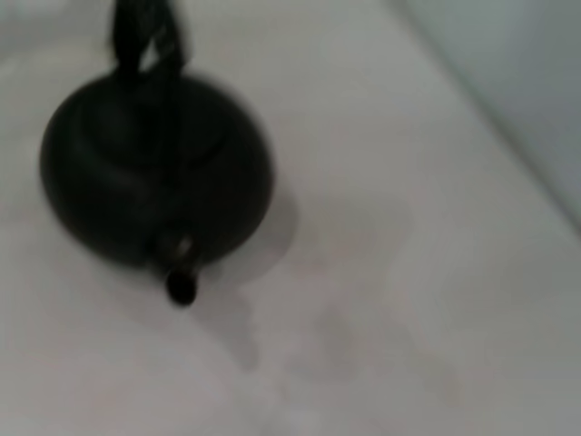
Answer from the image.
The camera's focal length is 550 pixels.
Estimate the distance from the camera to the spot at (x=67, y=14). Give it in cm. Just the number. 43
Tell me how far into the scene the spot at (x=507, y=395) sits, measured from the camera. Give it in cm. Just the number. 32
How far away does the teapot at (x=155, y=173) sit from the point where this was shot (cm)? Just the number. 26
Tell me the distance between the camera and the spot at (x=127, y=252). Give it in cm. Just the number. 27
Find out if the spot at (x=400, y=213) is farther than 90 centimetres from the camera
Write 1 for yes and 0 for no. 0
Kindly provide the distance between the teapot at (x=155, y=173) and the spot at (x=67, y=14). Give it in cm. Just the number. 25
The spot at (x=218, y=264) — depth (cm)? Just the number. 34
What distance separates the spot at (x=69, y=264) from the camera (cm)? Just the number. 32
